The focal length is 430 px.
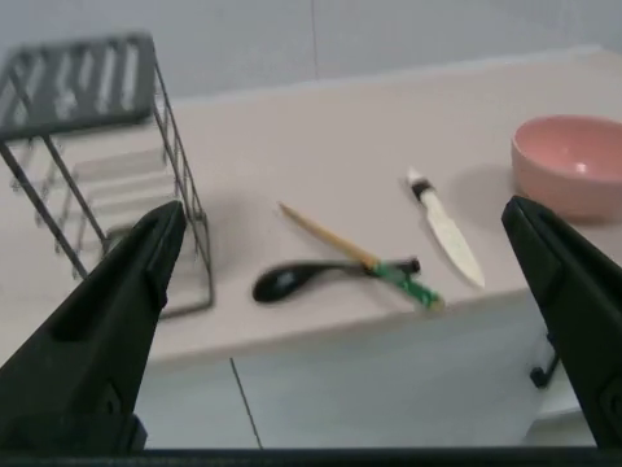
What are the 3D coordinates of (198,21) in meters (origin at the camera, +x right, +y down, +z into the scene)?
(-0.198, -0.374, 0.760)

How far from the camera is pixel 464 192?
0.520 meters

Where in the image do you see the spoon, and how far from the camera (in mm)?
(298, 280), 398 mm

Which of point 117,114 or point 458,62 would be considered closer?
point 117,114

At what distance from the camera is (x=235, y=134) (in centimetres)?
71.2

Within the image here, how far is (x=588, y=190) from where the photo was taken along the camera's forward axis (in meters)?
0.411

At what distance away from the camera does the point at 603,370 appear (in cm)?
8.5

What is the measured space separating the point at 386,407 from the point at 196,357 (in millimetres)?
251

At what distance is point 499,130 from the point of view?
650 mm

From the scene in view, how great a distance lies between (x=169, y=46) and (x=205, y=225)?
1.458ft

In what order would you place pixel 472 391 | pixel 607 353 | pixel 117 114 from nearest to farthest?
pixel 607 353 → pixel 117 114 → pixel 472 391

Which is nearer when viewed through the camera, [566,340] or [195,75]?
[566,340]

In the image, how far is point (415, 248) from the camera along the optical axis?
1.464ft

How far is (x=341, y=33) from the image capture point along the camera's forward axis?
0.818m

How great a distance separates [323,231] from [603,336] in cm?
37.9

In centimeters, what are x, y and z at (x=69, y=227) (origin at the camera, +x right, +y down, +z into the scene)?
(-29.8, -0.7, 52.9)

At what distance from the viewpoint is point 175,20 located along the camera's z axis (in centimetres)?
75.1

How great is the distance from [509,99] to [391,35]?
26.0cm
